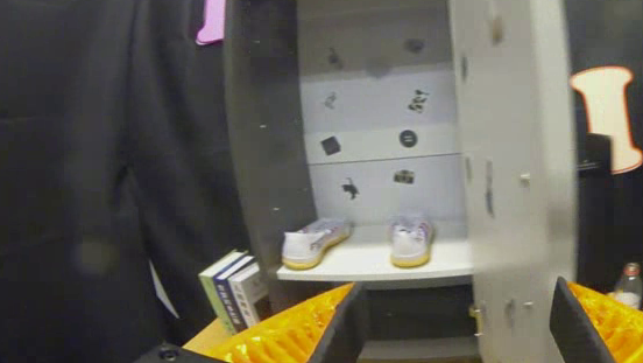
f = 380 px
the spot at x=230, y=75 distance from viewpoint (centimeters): 62.0
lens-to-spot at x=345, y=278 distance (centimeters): 62.9
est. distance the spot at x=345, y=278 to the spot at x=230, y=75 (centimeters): 42.7
